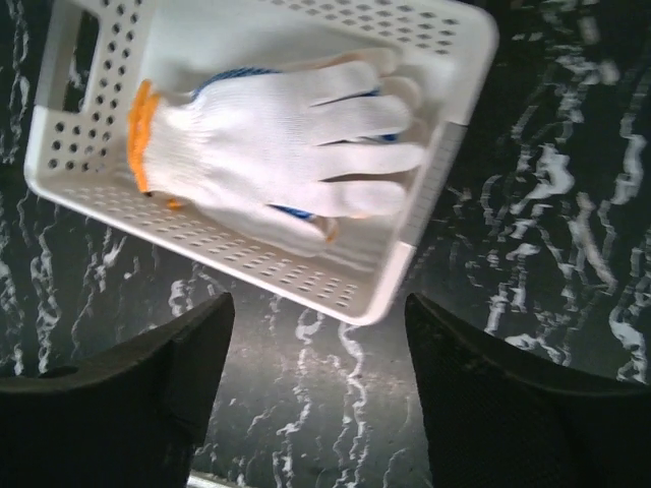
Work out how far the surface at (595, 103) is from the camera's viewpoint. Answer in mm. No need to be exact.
298 millimetres
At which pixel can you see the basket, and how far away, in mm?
(255, 269), 294 millimetres
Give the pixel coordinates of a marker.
I don't see any marker in this image.
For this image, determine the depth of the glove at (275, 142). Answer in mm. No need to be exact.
288 millimetres
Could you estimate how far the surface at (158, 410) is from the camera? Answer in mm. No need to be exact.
83 millimetres
